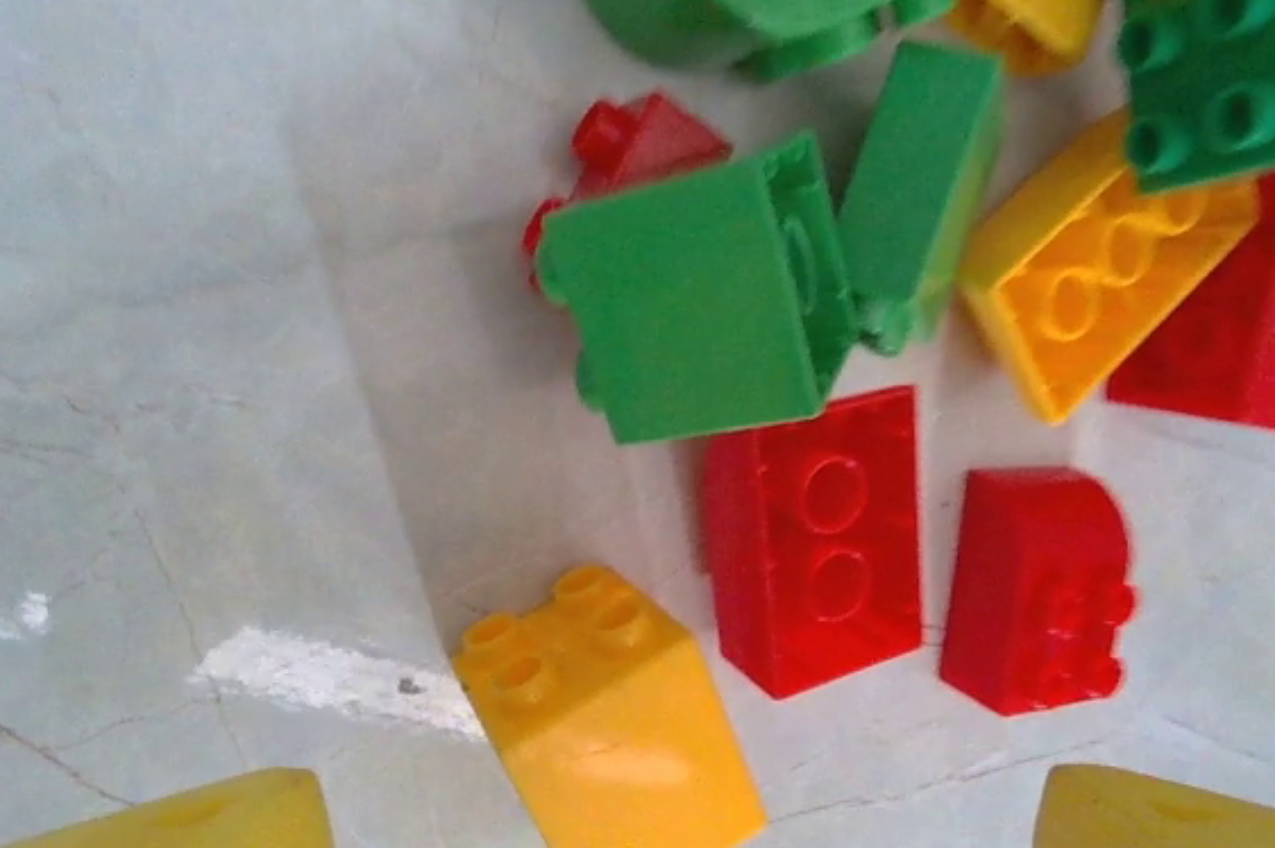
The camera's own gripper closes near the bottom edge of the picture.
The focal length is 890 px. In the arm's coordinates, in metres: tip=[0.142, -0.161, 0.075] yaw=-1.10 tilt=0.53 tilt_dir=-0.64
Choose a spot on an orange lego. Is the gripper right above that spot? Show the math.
Orange lego: pixel (593, 697)
Where the gripper would land: (561, 683)
Offset right in the image ≈ 0.003 m
Offset up in the image ≈ 0.000 m
Image right, in the arm's axes = (cos(yaw), sin(yaw)) = (cos(-1.10), sin(-1.10)) = (0.454, -0.891)
Image up, in the arm's axes = (-sin(yaw), cos(yaw)) = (0.891, 0.454)
Move = offset right · image right + offset up · image up = 0.003 · (0.454, -0.891) + 0.000 · (0.891, 0.454) = (0.001, -0.003) m
New position = tip + move = (0.142, -0.161) + (0.001, -0.003) = (0.143, -0.164) m
Distance to move = √(0.001² + (-0.003)²) = 0.003 m
Lined up (within 0.02 m)? 0.003 < 0.02, so yes
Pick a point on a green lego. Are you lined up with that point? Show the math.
Green lego: pixel (774, 5)
Where the gripper would land: (561, 683)
Offset right in the image ≈ 0.029 m
Offset up in the image ≈ 0.088 m
Image right, in the arm's axes = (cos(yaw), sin(yaw)) = (cos(-1.10), sin(-1.10)) = (0.454, -0.891)
Image up, in the arm's axes = (-sin(yaw), cos(yaw)) = (0.891, 0.454)
Move = offset right · image right + offset up · image up = 0.029 · (0.454, -0.891) + 0.088 · (0.891, 0.454) = (0.092, 0.014) m
New position = tip + move = (0.142, -0.161) + (0.092, 0.014) = (0.234, -0.147) m
Distance to move = √(0.092² + 0.014²) = 0.093 m
Lined up (within 0.02 m)? 0.093 ≥ 0.02, so no
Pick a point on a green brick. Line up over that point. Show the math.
Green brick: pixel (699, 282)
Where the gripper would land: (561, 683)
Offset right in the image ≈ 0.014 m
Offset up in the image ≈ 0.054 m
Image right, in the arm's axes = (cos(yaw), sin(yaw)) = (cos(-1.10), sin(-1.10)) = (0.454, -0.891)
Image up, in the arm's axes = (-sin(yaw), cos(yaw)) = (0.891, 0.454)
Move = offset right · image right + offset up · image up = 0.014 · (0.454, -0.891) + 0.054 · (0.891, 0.454) = (0.054, 0.012) m
New position = tip + move = (0.142, -0.161) + (0.054, 0.012) = (0.196, -0.149) m
Distance to move = √(0.054² + 0.012²) = 0.055 m
Lined up before the move (within 0.02 m)? 0.055 ≥ 0.02, so no
